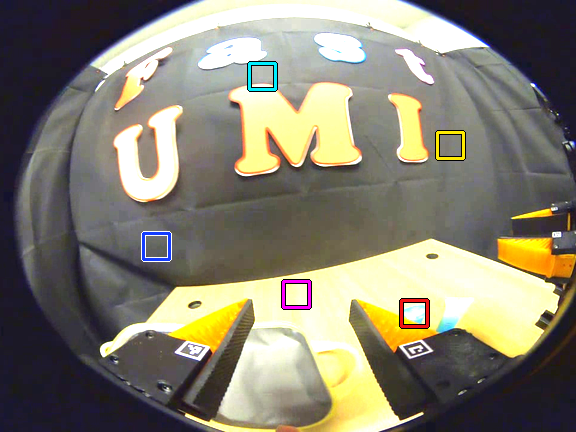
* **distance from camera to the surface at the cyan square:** 45 centimeters
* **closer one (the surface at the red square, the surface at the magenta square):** The surface at the red square
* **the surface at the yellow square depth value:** 56 centimeters
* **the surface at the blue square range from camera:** 58 centimeters
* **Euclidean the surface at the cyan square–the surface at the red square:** 80 centimeters
